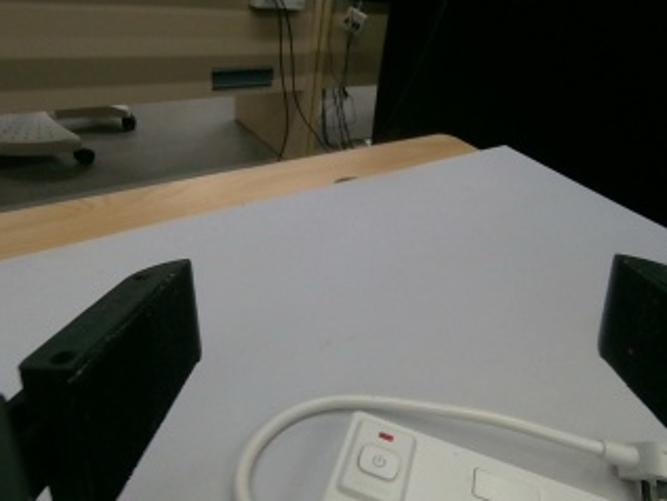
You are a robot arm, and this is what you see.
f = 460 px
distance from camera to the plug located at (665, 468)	212 mm
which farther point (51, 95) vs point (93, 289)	point (51, 95)
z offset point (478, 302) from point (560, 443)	116 mm
